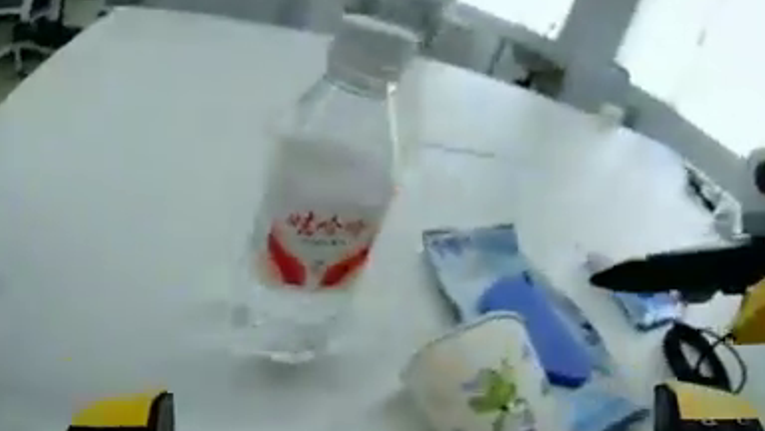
**Question:** If image x increased to the left instead, would the x of the bottle at (333, 160) minus the x of the paper cup be negative or positive?
**Answer:** positive

**Question:** Claim one says the white cap at (373, 50) is the smaller object; claim two says the bottle at (333, 160) is the smaller object. Which is wrong, claim one or claim two?
**Answer:** claim two

**Question:** Seen from the reverse side of a transparent slide of this photo, which side of the paper cup is the bottle at (333, 160) on: right or left?
**Answer:** right

**Question:** For a product photo, which of the white cap at (373, 50) or the bottle at (333, 160) would fit in the smaller light tent?
**Answer:** the white cap

